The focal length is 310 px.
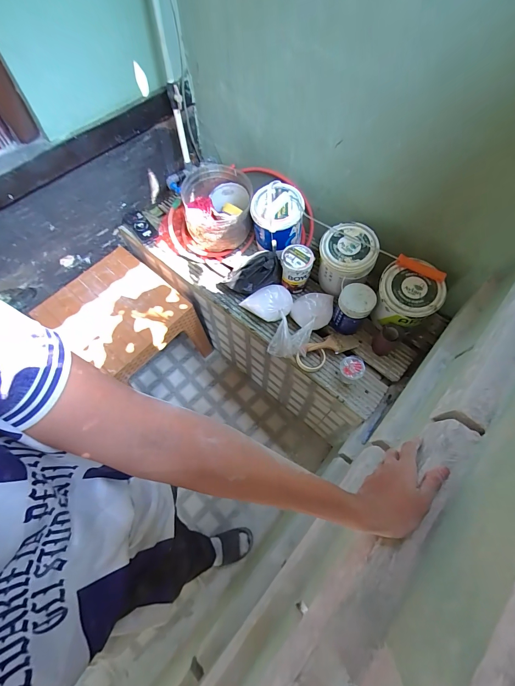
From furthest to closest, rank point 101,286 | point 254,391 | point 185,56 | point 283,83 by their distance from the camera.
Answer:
1. point 254,391
2. point 101,286
3. point 185,56
4. point 283,83

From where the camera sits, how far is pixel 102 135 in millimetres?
961

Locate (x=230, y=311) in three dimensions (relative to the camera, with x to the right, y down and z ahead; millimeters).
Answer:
(-100, -114, 1152)

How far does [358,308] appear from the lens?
3.162ft

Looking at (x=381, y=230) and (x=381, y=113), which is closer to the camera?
(x=381, y=113)

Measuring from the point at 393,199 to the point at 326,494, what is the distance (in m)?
1.03

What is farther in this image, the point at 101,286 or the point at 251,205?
the point at 101,286

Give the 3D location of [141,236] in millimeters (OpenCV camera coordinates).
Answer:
(-447, -413, 1211)

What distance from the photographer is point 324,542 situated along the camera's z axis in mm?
612

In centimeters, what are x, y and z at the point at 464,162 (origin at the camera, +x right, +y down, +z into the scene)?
(53.7, -46.9, 81.5)

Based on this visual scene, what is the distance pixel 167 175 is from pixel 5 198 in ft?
1.95

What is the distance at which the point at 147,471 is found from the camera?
0.31m

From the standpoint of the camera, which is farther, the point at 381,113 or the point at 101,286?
the point at 101,286

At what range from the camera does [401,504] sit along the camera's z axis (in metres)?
0.35

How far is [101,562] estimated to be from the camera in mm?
376

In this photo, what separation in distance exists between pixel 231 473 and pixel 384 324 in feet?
2.84

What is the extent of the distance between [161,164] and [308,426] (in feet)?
4.16

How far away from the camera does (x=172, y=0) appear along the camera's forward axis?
0.98 metres

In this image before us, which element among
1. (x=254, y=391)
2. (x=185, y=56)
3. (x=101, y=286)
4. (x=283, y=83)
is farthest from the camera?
(x=254, y=391)

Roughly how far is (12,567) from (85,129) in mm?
1083

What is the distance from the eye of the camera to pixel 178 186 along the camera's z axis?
1240 mm

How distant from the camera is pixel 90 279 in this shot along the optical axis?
4.097 ft

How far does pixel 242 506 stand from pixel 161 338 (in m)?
0.83
